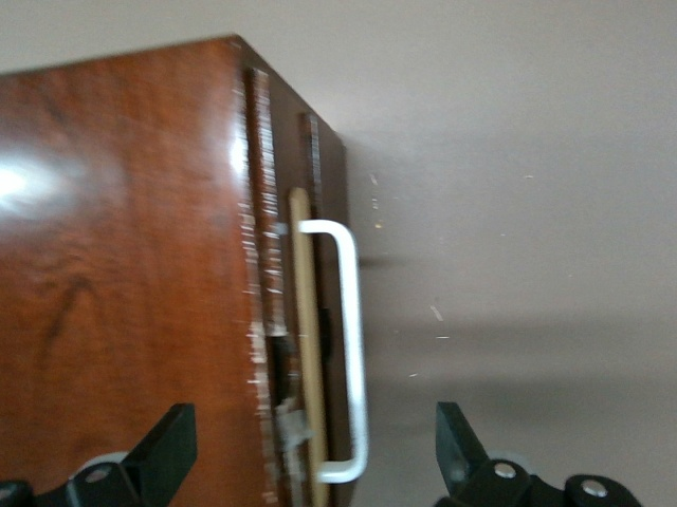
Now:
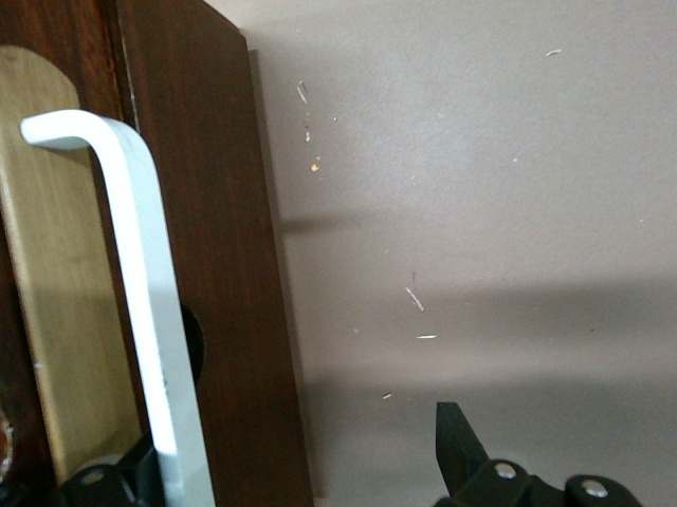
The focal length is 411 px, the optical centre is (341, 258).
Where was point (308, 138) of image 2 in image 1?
[375, 207]
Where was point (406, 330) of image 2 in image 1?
[429, 332]
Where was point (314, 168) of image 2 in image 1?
[378, 226]
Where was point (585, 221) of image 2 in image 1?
[539, 273]
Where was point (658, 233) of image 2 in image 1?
[578, 283]
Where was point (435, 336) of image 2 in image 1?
[447, 337]
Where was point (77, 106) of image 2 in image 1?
[306, 208]
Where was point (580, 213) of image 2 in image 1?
[537, 268]
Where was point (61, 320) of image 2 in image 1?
[307, 315]
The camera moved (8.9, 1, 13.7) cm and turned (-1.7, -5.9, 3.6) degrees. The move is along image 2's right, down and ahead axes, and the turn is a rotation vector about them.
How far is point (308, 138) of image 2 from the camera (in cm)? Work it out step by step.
In image 1: (375, 207)
Lens distortion: small
With the camera's turn undone = (375, 207) rotated by (1.7, 5.9, -3.6) degrees = (415, 190)
Disparity in x = 415 − 308 = 107 px
Pixels from centre = 415 − 341 = 74 px
Depth = (focal length × move right − pixels from centre × move ahead) ÷ disparity = (411 × 8.9 − 74 × 13.7) ÷ 107 = (3657.9 − 1013.8) ÷ 107 = 2644.1 ÷ 107 = 24.7 cm
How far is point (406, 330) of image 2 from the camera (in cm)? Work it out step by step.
In image 1: (429, 332)
Lens distortion: small
With the camera's turn undone = (429, 332) rotated by (1.7, 5.9, -3.6) degrees = (478, 314)
Disparity in x = 478 − 406 = 72 px
Pixels from centre = 478 − 341 = 137 px
Depth = (focal length × move right − pixels from centre × move ahead) ÷ disparity = (411 × 8.9 − 137 × 13.7) ÷ 72 = (3657.9 − 1876.9) ÷ 72 = 1781 ÷ 72 = 24.7 cm
